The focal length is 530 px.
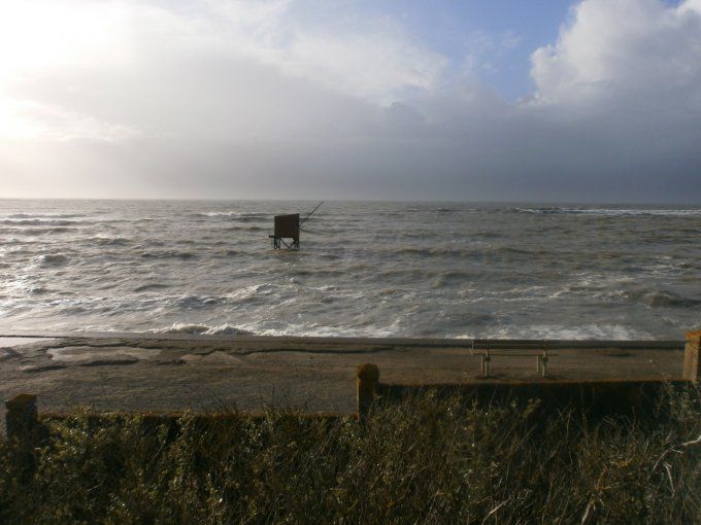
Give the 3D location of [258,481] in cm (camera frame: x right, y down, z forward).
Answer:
(-52, 123, 297)

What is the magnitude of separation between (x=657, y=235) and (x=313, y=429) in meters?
41.7

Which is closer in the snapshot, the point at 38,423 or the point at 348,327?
the point at 38,423

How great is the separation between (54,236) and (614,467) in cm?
4313

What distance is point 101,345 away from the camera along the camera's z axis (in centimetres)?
988

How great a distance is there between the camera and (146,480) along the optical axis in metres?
3.22

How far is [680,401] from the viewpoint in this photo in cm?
433

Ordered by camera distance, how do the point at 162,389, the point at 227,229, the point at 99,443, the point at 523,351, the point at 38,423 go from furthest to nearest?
the point at 227,229 → the point at 523,351 → the point at 162,389 → the point at 38,423 → the point at 99,443

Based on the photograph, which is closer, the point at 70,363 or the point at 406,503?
the point at 406,503

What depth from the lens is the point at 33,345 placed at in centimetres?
980

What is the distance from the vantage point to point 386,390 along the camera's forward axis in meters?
4.97

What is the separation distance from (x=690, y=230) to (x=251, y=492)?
5055 centimetres

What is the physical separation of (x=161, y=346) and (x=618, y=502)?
847 cm

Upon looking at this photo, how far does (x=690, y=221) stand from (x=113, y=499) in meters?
68.1

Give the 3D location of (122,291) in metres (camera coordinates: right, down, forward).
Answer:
(-7.18, 0.92, 16.58)

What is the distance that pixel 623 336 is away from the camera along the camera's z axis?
1134cm

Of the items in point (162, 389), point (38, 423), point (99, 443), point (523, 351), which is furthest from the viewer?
point (523, 351)

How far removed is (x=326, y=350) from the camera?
9.50m

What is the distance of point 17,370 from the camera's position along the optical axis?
8.36 m

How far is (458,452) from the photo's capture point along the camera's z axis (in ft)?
10.3

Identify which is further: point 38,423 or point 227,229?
point 227,229

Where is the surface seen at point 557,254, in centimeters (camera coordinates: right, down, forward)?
(1034, -39, 2638)

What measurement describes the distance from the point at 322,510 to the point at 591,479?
160 centimetres
